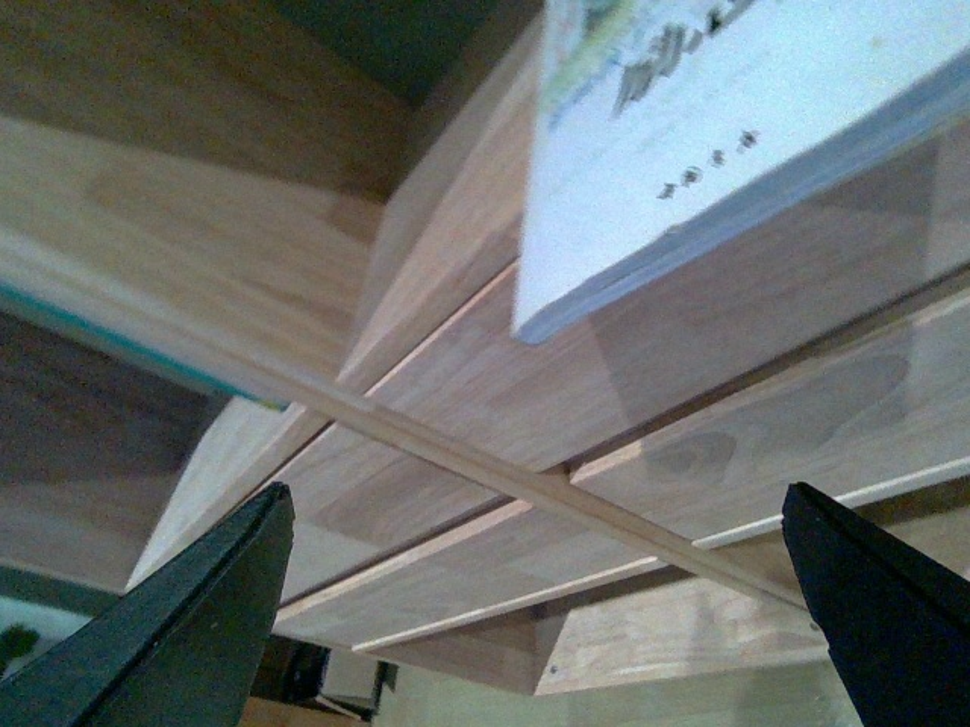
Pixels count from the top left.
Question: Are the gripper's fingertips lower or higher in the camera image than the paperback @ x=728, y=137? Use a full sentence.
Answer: The gripper's fingertips are lower in the camera image.

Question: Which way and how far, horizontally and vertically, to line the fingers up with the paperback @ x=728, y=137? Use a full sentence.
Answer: 4.6 centimetres to the right and 4.8 centimetres up should do it.

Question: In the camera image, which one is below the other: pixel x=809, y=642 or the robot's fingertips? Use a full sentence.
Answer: Pixel x=809, y=642 appears below the robot's fingertips in the camera image.

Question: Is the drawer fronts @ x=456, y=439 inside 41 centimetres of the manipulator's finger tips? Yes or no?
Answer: yes

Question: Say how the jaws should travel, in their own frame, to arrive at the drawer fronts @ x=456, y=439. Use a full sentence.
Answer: Go 2.6 centimetres to the left, 15.6 centimetres down and 22.7 centimetres forward.

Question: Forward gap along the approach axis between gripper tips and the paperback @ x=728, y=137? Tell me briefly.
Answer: 6.7 centimetres more.

